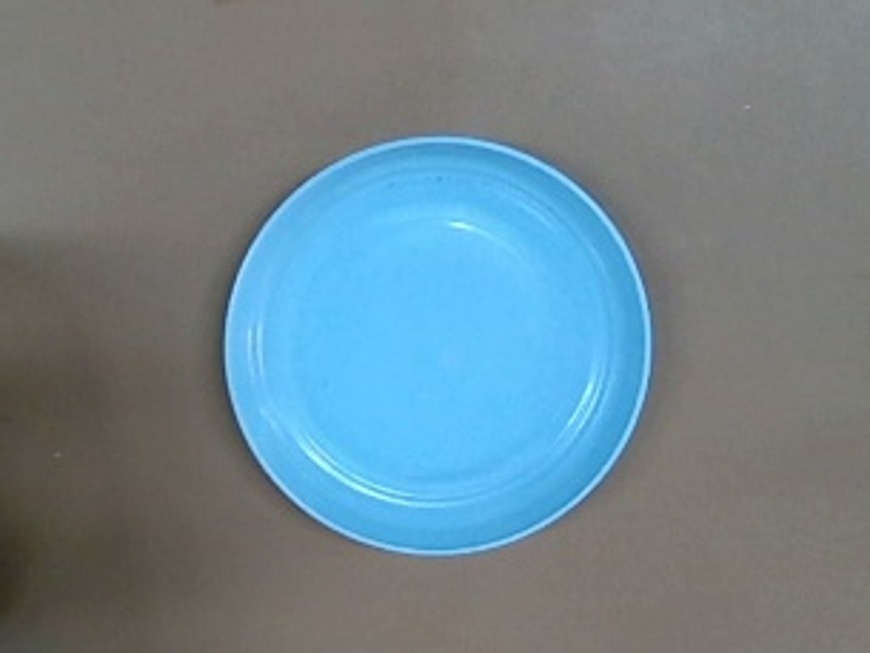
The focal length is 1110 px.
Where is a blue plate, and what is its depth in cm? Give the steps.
Position in the image: (440, 323)
Opposite edges: (226, 346), (648, 346)
Span in the image = 648 - 226 = 422 px
True span: about 19.8 cm
Distance from the camera = focal length * true span / span in the image = 1110 * 19.8 / 422 = 52.1 cm
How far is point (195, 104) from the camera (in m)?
0.52
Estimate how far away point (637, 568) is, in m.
0.56
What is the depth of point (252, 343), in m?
0.52
